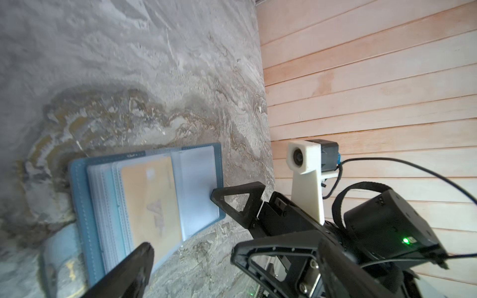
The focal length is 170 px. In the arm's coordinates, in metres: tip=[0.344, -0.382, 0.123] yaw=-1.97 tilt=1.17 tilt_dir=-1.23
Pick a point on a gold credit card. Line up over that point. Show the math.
Gold credit card: at (152, 201)
Going straight down, the gripper lands at: (136, 232)
Gap right in the picture ≈ 0.012 m
Gap up in the picture ≈ 0.023 m
Picture right, in the arm's axes = (cos(yaw), sin(yaw)) = (cos(-1.97), sin(-1.97)) = (-0.389, -0.921)
Picture up, in the arm's axes = (-sin(yaw), cos(yaw)) = (0.921, -0.389)
Move = gap right × picture right + gap up × picture up = 0.012 × (-0.389, -0.921) + 0.023 × (0.921, -0.389) = (0.017, -0.020) m
Target = tip + move = (0.344, -0.382) + (0.017, -0.020) = (0.361, -0.402) m
Length of the move = √(0.017² + (-0.020)²) = 0.026 m
Lined up before the move (within 0.02 m)? 0.026 ≥ 0.02, so no
